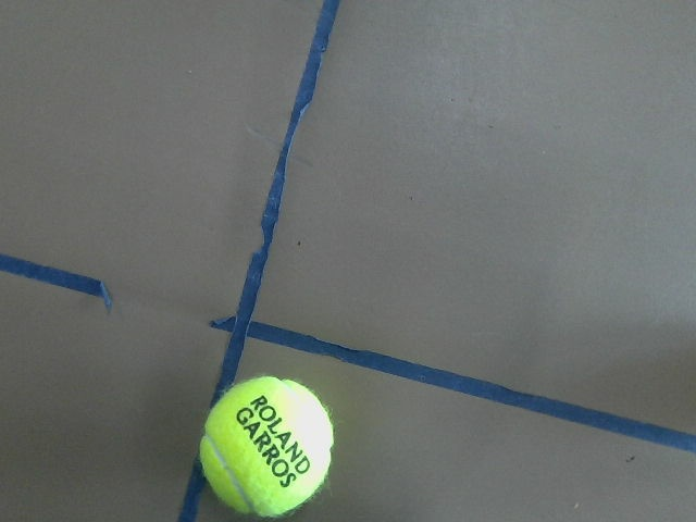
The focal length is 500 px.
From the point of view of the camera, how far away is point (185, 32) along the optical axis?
321 mm

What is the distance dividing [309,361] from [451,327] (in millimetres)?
89

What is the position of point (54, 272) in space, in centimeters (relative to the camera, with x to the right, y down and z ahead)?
(-18.3, 0.8, 31.2)

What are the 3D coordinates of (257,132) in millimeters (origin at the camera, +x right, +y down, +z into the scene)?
(-57, -80, 316)

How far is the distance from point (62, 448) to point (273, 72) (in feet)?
0.876

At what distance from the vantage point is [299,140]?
0.315 meters

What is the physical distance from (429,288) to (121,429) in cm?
20.6

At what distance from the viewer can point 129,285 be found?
311 mm

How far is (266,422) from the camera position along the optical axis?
9.81 inches

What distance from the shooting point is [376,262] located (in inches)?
12.15

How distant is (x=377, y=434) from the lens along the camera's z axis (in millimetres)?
302

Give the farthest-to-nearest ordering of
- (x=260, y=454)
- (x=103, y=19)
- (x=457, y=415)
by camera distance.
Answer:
(x=103, y=19) → (x=457, y=415) → (x=260, y=454)

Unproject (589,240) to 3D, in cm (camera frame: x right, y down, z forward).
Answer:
(14.8, -1.1, 30.6)

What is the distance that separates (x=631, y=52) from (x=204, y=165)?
0.276 meters

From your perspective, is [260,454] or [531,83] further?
[531,83]

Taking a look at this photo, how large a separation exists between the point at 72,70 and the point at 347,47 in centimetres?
17.7

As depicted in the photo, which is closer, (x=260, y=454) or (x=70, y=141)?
(x=260, y=454)

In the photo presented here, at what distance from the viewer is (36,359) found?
31.0 cm

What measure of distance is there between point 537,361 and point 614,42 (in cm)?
20.5

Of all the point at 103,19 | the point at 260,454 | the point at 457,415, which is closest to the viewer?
the point at 260,454

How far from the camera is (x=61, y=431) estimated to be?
30.6cm

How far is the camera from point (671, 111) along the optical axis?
1.017ft
